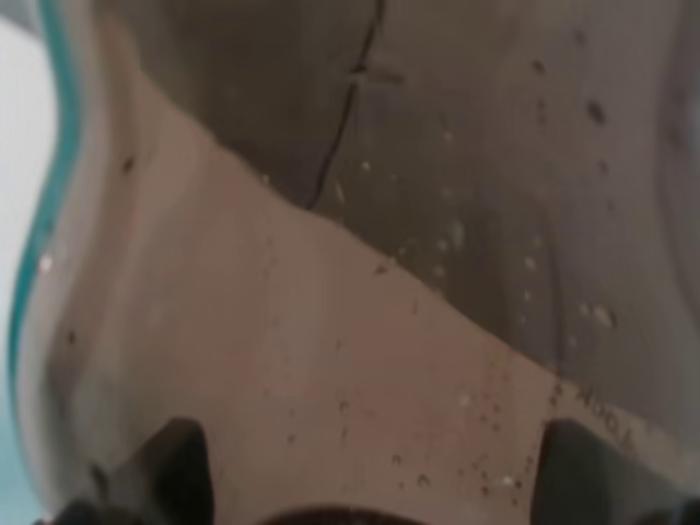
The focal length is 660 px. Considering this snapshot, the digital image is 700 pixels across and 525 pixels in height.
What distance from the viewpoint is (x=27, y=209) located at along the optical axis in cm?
30.9

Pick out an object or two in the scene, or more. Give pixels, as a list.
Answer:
- bottle (383, 273)

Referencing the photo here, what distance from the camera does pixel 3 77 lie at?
0.354m

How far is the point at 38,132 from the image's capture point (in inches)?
13.39

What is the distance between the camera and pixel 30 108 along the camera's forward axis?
34.8 cm

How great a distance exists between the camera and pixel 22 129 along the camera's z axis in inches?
13.28
